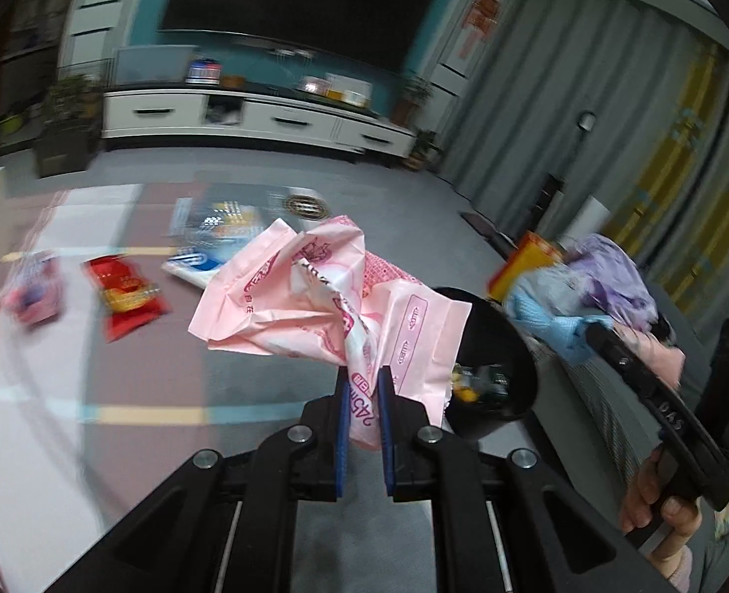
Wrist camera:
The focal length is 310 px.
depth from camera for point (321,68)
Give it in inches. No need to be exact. About 63 in.
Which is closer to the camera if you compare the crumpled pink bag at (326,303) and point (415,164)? It looks like the crumpled pink bag at (326,303) is nearer.
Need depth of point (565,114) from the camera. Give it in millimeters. That's 1487 mm.
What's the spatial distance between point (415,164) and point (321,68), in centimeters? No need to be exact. Best guess: 110 cm.
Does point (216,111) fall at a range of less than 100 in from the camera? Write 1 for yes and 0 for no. 1
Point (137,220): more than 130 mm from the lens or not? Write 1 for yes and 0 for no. 1
